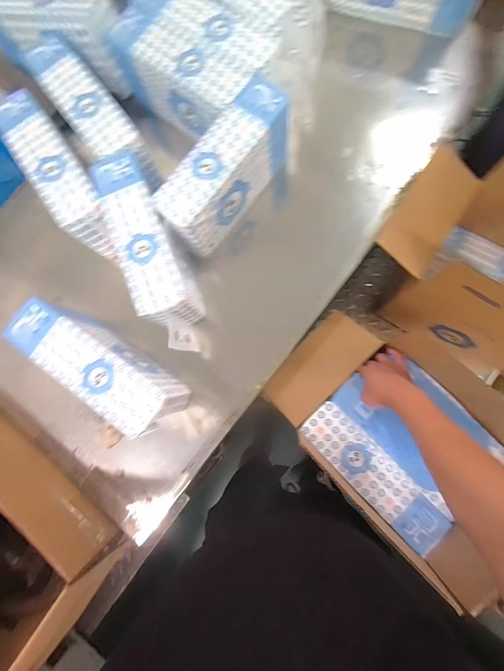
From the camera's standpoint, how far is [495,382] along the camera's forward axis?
0.94m

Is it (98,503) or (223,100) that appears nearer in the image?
(223,100)

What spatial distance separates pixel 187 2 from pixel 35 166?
1.498 feet

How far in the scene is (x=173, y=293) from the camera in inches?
20.37

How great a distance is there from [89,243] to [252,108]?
0.42 metres

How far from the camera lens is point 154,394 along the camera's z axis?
489 millimetres

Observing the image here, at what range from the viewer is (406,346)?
0.89m

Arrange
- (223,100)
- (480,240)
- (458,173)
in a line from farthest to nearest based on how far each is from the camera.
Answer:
(480,240) > (458,173) > (223,100)

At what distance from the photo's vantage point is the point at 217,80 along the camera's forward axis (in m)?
0.57

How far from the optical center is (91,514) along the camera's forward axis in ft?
2.02

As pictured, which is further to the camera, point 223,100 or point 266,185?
point 266,185

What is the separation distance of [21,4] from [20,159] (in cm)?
36.3

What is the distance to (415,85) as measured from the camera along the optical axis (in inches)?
28.36

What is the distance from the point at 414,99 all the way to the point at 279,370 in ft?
2.41

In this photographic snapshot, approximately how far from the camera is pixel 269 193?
726mm

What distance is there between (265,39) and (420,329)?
0.77 metres

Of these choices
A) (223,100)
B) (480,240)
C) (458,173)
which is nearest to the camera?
(223,100)

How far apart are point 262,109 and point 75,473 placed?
82.6 cm

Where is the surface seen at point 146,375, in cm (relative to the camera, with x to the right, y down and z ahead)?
(-18.6, 7.0, 52.7)

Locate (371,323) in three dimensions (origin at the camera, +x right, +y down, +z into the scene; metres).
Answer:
(0.387, -0.038, 0.963)

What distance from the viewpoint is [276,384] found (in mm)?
662

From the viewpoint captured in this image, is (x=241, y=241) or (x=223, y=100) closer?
(x=223, y=100)

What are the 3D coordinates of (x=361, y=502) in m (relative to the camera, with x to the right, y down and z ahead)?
(0.216, 0.328, 0.584)
